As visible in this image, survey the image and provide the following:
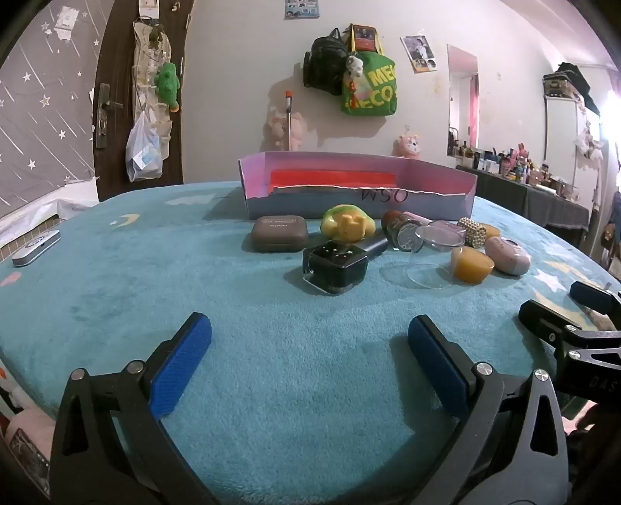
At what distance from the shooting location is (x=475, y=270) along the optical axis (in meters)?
0.145

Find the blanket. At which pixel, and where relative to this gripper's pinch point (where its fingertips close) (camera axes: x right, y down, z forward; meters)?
(272, 369), offset (-0.015, 0.017, -0.038)

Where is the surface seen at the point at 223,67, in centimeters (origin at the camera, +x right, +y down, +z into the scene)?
(-51.1, -109.3, 107.7)

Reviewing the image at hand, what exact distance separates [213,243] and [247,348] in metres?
0.131

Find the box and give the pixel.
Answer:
[357, 202]

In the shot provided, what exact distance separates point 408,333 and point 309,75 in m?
1.379

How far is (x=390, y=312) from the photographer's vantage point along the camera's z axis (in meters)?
0.127

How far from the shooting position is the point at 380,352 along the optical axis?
10.2 cm

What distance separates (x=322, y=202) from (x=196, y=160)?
4.529ft

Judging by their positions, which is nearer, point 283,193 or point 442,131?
point 283,193

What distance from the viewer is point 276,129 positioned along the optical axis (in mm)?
1212

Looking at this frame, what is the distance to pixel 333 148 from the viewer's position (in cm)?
134.7

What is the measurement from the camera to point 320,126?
50.65 inches

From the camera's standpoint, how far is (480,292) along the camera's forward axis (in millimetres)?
140

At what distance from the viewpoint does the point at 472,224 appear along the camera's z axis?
21.1 centimetres

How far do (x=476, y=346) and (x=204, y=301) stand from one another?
0.157 metres

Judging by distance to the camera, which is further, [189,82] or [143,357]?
[189,82]

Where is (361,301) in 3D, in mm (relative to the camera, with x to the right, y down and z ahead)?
(32, 32, 139)

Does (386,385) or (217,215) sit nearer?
(386,385)
